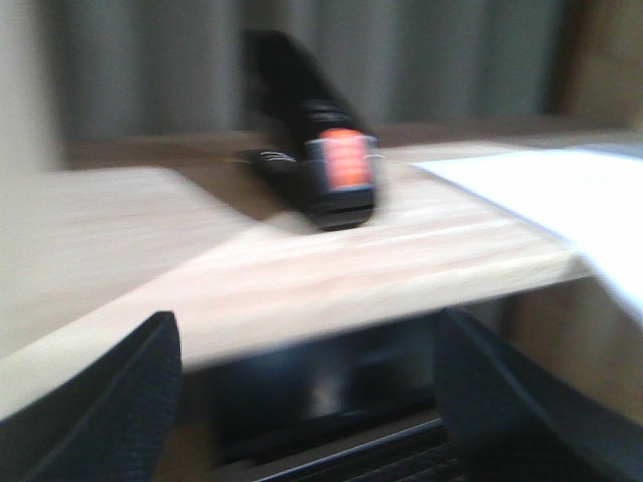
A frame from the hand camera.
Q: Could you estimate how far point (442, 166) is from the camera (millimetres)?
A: 384 mm, roughly.
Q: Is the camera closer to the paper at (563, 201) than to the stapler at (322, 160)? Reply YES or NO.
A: NO.
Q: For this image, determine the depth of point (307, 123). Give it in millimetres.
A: It's roughly 258 mm from the lens.
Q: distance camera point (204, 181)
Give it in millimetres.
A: I'd estimate 340 mm.
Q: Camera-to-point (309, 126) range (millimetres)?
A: It's about 255 mm away.
